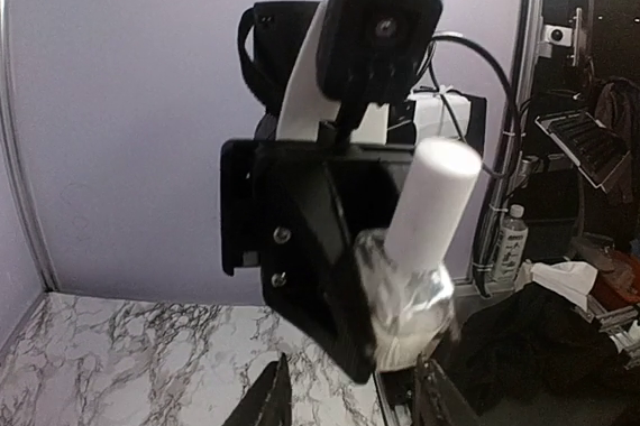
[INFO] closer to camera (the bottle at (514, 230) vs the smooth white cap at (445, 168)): smooth white cap
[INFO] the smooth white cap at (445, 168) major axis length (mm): 34
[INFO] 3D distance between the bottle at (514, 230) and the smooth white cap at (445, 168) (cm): 80.6
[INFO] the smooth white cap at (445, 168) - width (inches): 0.6
